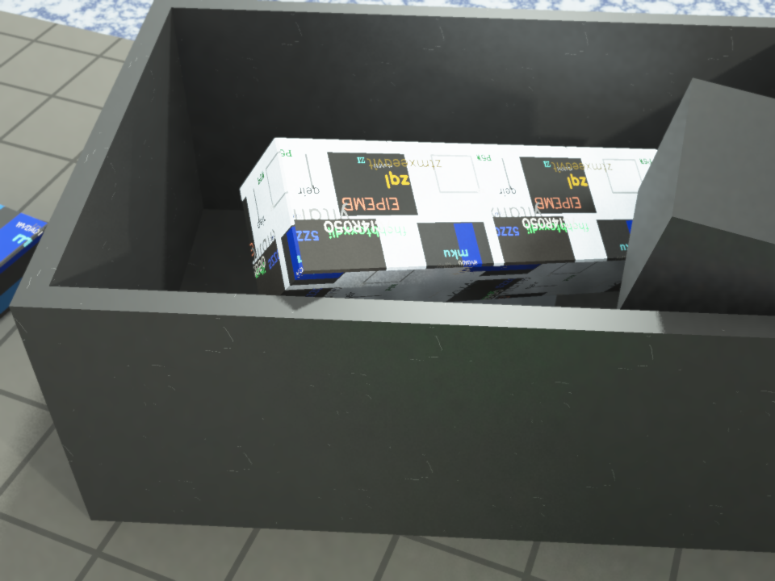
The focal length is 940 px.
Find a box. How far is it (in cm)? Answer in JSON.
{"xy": [439, 219], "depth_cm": 31.9}
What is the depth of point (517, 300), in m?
0.42
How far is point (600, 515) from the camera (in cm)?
35.2
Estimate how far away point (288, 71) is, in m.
0.44
